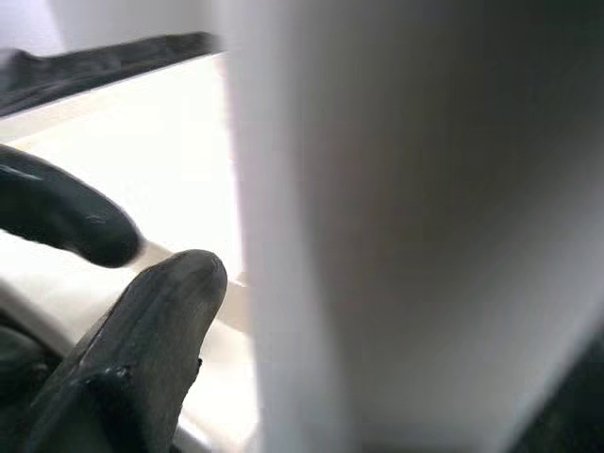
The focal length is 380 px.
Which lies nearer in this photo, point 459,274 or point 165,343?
point 165,343

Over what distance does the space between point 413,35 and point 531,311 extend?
6.7 cm

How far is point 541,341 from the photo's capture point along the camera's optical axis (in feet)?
0.24

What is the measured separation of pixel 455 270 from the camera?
0.11m

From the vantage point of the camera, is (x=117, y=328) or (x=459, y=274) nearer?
(x=117, y=328)

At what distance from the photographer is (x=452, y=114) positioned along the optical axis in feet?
0.27

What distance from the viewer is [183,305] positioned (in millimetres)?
70

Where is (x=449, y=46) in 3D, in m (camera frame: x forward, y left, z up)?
(0.082, -0.032, 0.038)

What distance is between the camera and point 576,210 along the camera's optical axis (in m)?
0.09

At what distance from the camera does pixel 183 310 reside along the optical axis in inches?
2.76

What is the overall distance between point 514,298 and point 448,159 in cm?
3.5

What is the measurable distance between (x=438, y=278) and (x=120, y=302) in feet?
0.28

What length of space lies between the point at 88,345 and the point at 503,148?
95 millimetres

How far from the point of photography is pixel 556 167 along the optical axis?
8.6 centimetres

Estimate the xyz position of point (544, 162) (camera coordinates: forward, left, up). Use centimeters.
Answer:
(8.6, -5.5, 1.3)

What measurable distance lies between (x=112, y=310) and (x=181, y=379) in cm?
3.5

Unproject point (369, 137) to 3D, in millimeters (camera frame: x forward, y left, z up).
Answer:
(96, -17, 21)

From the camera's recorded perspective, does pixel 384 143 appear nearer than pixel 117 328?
No

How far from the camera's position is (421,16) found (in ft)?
0.28

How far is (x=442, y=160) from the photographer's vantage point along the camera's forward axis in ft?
0.27

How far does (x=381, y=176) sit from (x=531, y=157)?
0.109ft
